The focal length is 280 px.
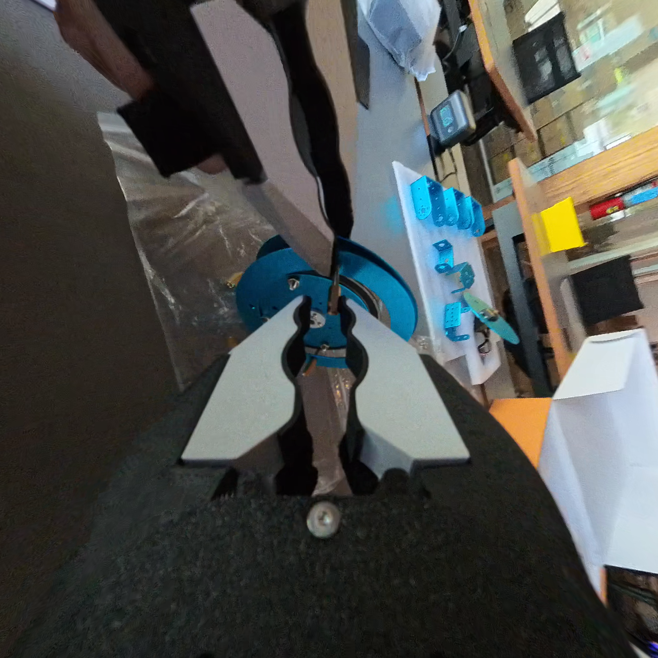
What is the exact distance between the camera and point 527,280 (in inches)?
46.09

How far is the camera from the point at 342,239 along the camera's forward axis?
0.144 metres

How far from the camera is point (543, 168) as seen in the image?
333.7 centimetres

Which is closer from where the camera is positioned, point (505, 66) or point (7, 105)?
point (7, 105)

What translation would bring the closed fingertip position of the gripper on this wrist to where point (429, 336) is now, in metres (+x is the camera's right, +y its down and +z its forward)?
(0.146, 0.025, 0.247)

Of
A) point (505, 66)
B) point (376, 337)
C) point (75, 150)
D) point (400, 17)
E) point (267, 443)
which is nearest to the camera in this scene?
point (267, 443)

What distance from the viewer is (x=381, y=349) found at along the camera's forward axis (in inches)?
3.81

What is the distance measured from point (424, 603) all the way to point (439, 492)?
0.020 m

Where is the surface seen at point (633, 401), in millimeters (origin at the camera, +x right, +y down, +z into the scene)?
(667, 158, 604)

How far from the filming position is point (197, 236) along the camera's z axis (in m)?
0.204

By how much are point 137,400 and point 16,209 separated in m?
0.117

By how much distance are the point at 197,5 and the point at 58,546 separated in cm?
21.6

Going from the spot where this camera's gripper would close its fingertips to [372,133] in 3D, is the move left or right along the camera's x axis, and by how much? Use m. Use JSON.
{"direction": "right", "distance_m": 0.063}

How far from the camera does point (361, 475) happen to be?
24.8cm

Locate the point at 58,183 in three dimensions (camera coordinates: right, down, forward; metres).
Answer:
(-0.155, -0.083, 0.158)

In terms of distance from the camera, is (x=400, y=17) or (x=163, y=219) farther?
(x=400, y=17)

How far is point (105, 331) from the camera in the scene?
159 mm

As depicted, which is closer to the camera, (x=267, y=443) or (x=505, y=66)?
(x=267, y=443)

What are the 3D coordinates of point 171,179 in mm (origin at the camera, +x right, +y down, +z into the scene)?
(-114, -108, 199)

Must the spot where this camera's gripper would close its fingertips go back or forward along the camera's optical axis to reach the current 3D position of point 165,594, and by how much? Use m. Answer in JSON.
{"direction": "back", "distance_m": 0.111}

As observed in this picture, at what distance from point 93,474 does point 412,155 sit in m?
0.566

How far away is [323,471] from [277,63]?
10.02 inches

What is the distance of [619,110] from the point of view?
9.518ft

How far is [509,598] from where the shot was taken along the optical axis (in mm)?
41

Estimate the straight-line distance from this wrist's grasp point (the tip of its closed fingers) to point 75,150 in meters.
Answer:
0.178

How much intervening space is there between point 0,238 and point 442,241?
18.28 inches

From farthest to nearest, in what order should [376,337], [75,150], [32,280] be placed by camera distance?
[75,150]
[32,280]
[376,337]
